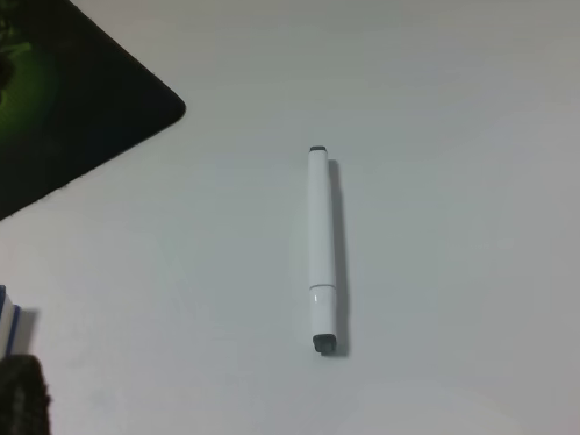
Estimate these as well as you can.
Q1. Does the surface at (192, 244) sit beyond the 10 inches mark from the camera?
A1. yes

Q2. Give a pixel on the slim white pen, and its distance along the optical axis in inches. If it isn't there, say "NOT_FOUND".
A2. (320, 249), 17 inches

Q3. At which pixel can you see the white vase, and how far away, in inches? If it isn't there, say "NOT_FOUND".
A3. NOT_FOUND

